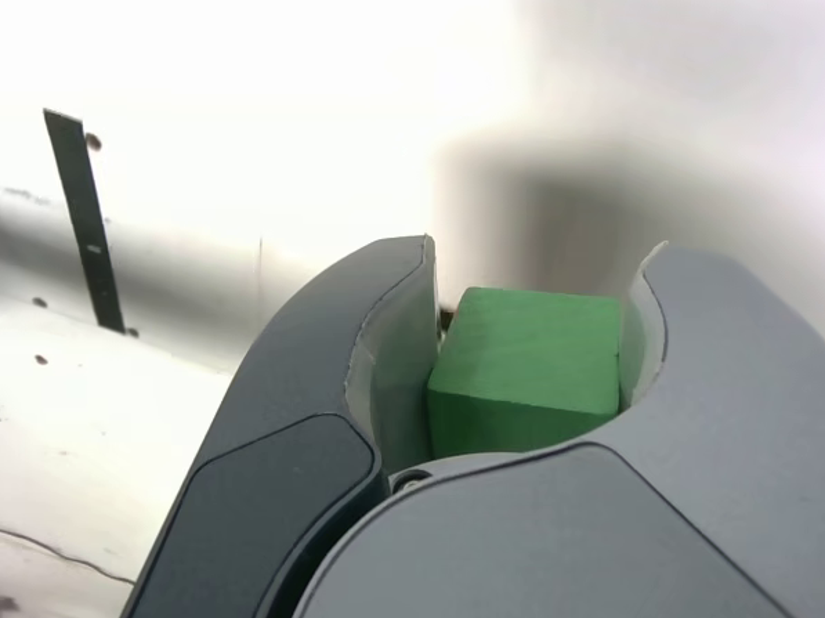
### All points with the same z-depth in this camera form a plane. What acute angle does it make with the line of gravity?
48°

